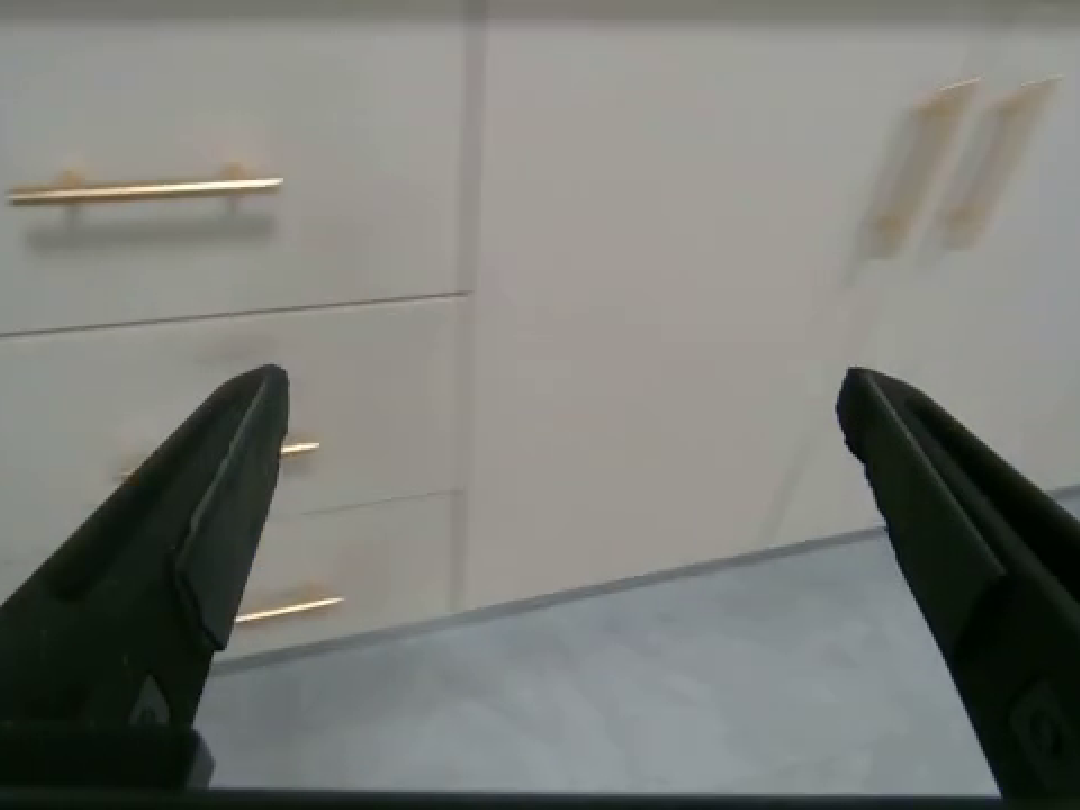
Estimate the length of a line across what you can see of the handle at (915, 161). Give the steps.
Physical span ≈ 14.5 cm
Edges: (875, 246), (953, 84)
Span in the image = sqrt((953 - 875)^2 + (246 - 84)^2) = 180 px
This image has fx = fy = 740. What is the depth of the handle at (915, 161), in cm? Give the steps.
Distance = focal length * physical span / span in the image = 740 * 14.5 / 180 = 59.6 cm
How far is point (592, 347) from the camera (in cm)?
66.2
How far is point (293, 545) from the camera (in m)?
0.716
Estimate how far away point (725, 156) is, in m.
0.574
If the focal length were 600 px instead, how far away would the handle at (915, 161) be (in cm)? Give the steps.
Distance = focal length * physical span / span in the image = 600 * 14.5 / 180 = 48.3 cm
